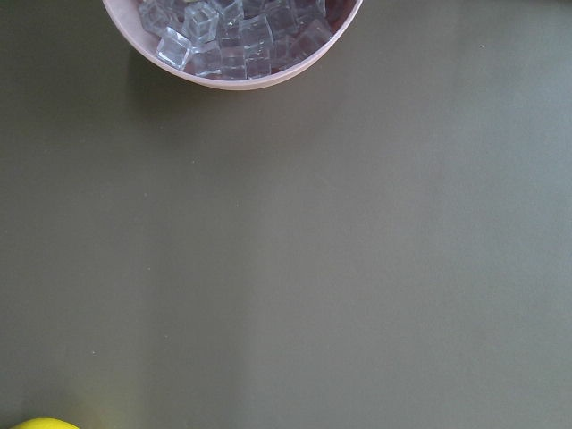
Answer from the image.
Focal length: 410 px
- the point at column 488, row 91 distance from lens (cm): 37.9
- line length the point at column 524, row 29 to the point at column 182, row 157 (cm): 33.6
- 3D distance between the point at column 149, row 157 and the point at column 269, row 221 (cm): 12.7
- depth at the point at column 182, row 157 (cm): 38.6
